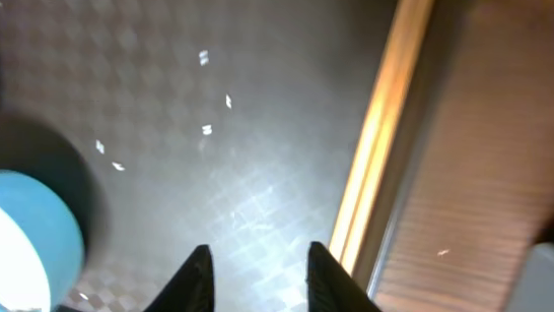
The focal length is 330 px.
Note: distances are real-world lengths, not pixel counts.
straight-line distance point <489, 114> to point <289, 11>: 11 centimeters.
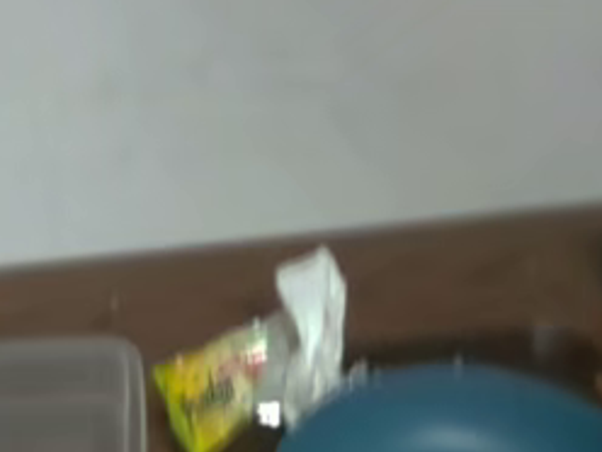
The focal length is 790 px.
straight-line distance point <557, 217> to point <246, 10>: 37 centimeters.
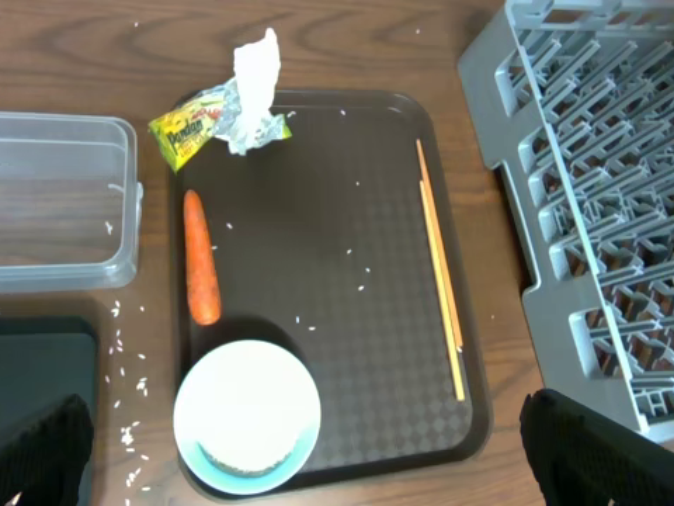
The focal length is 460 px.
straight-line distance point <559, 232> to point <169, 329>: 40 centimeters.
